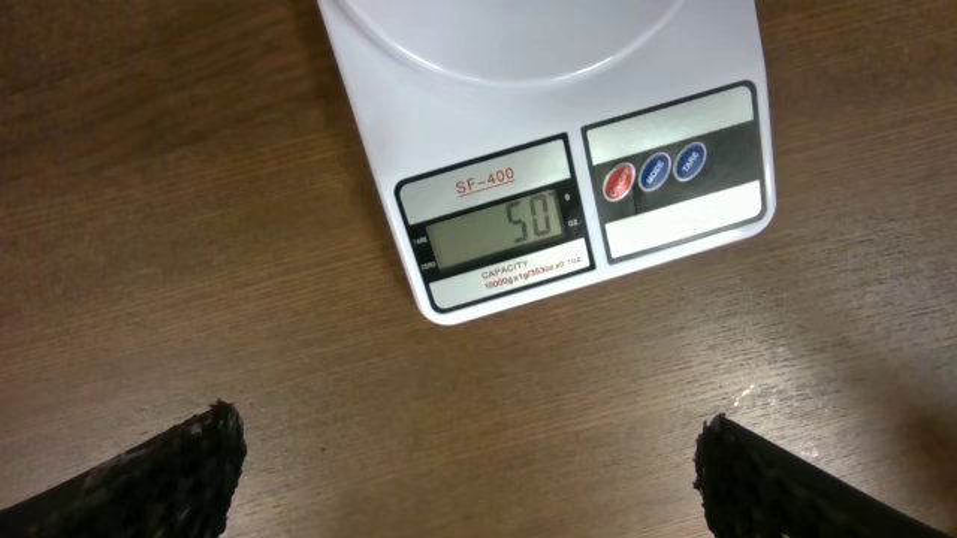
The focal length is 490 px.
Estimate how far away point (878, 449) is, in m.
0.237
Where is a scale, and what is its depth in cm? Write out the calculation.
Position in the image: (562, 118)
Opposite edges: (372, 166), (761, 55)
Apparent span = √((761 - 372)² + (166 - 55)²) = 405 px
True span ≈ 15.2 cm
Distance = focal length · true span / apparent span = 490 · 15.2 / 405 = 18.4 cm
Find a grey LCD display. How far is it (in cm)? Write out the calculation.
Position in the image: (506, 226)
Opposite edges: (433, 247), (559, 211)
Apparent span = √((559 - 433)² + (247 - 211)²) = 131 px
True span ≈ 5.2 cm
Distance = focal length · true span / apparent span = 490 · 5.2 / 131 = 19.5 cm
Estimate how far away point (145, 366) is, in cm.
21.2
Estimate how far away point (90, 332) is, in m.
0.208
